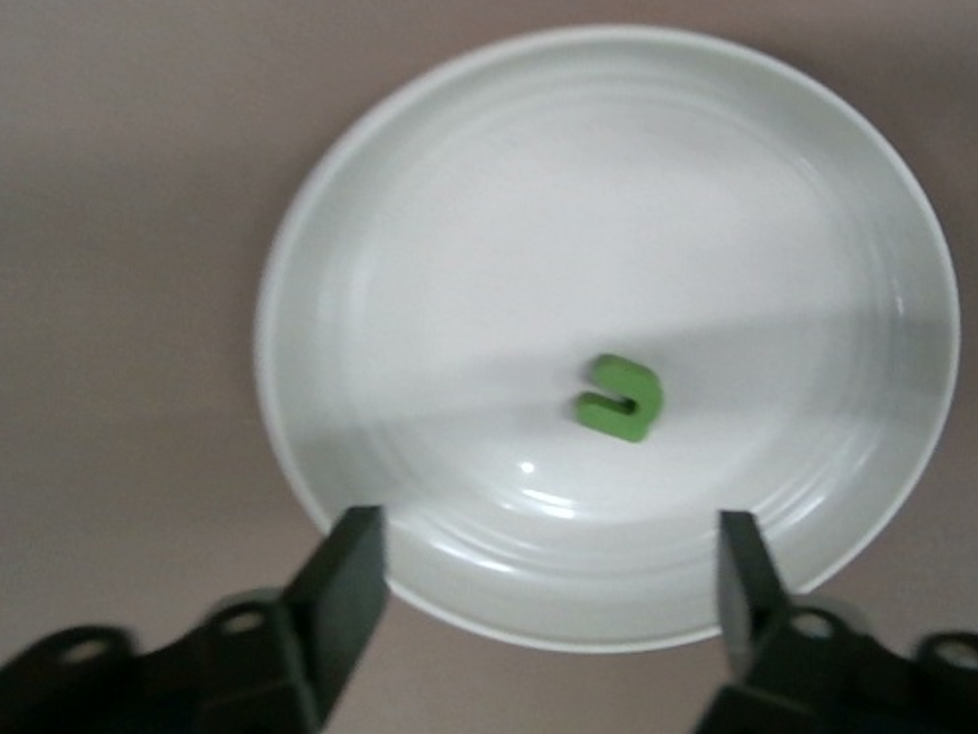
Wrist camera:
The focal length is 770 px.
Width of the plate please.
A) 48 millimetres
B) 97 millimetres
C) 196 millimetres
Answer:
C
